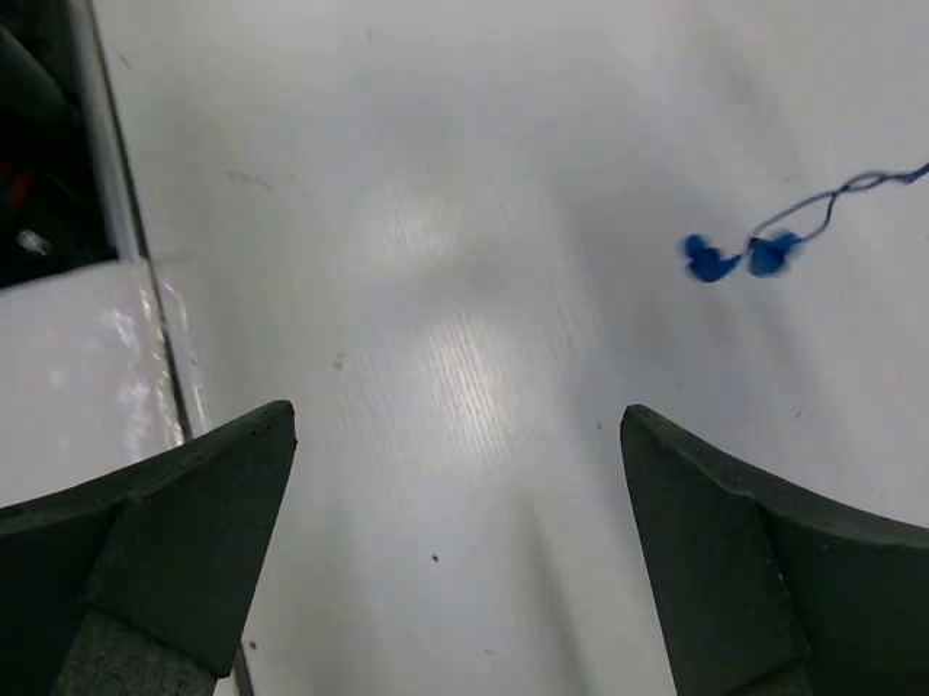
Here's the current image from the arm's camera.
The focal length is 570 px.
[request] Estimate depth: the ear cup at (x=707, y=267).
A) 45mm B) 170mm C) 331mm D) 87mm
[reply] C
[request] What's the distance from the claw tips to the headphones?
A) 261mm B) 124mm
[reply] A
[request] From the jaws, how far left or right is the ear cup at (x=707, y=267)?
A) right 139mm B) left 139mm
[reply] A
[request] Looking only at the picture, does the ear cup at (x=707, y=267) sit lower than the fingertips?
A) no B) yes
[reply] A
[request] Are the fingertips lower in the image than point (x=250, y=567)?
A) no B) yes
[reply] A
